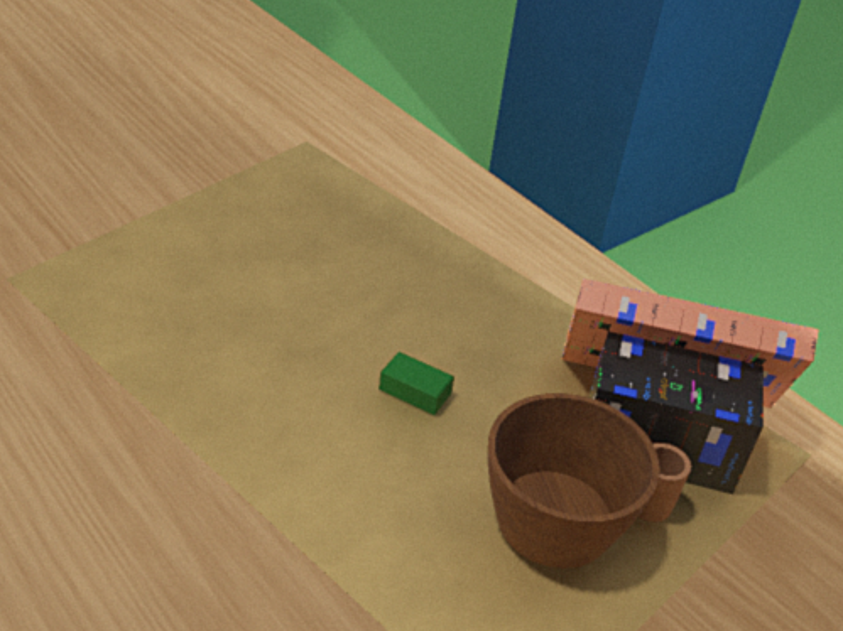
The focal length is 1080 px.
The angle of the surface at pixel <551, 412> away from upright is 9°.
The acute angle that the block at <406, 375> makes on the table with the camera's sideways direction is 29°.
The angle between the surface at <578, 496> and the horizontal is 0°.
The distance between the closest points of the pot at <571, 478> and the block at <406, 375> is 7.4 centimeters.
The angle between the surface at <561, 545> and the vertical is 14°.
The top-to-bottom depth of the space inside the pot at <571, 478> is 6.1 centimeters.
